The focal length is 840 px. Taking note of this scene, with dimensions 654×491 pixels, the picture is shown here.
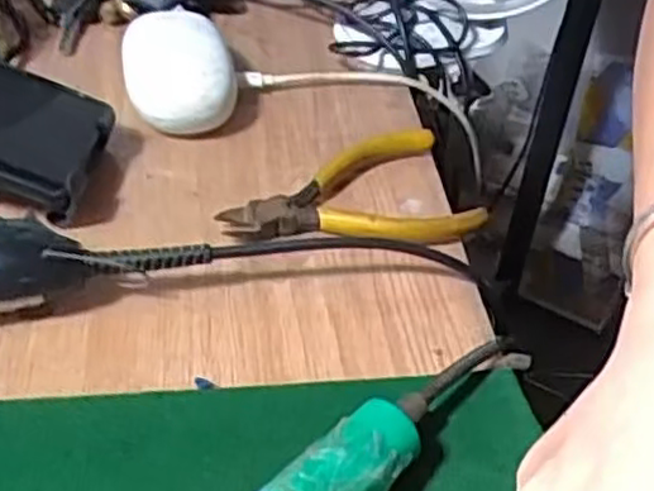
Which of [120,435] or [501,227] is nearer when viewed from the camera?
[120,435]

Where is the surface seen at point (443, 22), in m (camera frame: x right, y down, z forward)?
(0.074, -0.141, 0.539)

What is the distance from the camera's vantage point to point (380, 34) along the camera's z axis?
51.7 centimetres

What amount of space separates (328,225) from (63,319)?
12.0 centimetres

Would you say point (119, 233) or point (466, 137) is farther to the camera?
point (466, 137)

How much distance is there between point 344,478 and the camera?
25.6 cm

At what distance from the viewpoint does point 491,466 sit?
292 mm

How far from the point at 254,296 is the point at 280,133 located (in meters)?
0.127

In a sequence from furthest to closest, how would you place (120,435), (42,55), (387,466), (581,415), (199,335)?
(42,55)
(199,335)
(120,435)
(387,466)
(581,415)

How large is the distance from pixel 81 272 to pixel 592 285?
1224 millimetres

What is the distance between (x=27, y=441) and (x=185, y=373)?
60 millimetres

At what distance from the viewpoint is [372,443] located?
266 millimetres

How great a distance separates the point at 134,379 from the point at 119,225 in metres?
0.095

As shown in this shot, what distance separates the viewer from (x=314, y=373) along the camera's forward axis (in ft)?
1.080

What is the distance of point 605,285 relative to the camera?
4.639 feet

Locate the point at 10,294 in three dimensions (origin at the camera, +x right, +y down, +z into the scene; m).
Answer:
(-0.120, 0.019, 0.330)

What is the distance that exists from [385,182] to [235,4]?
202mm

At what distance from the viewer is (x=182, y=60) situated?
449 millimetres

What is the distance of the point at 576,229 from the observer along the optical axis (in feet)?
4.715

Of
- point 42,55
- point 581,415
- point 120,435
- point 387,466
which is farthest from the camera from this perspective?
point 42,55

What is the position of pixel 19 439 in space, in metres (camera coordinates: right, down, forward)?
(-0.106, 0.068, 0.297)

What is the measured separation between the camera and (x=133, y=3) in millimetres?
520
